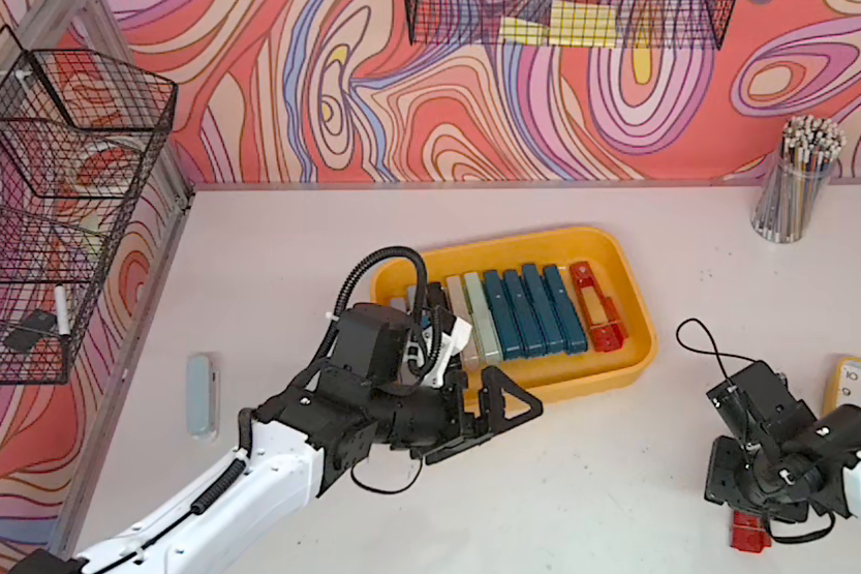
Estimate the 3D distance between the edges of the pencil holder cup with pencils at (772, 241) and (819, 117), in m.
0.199
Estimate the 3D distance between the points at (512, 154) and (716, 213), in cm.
34.8
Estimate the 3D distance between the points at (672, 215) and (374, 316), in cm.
66.1
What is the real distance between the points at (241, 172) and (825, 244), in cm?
94.1
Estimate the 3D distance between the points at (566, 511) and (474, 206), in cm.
55.1
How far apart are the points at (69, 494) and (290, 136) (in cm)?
58.6
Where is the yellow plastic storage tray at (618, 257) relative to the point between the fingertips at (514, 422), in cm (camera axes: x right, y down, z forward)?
14.7, -17.5, 25.5
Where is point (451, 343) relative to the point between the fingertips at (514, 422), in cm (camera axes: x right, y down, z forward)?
-6.5, -8.5, -2.1
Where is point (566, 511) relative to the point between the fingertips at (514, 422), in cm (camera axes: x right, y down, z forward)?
6.3, 12.4, 9.0
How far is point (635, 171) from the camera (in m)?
1.265
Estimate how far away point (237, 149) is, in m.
1.209
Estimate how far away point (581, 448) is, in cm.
93.9
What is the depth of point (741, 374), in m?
0.690
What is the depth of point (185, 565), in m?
0.462
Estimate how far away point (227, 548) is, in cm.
50.5
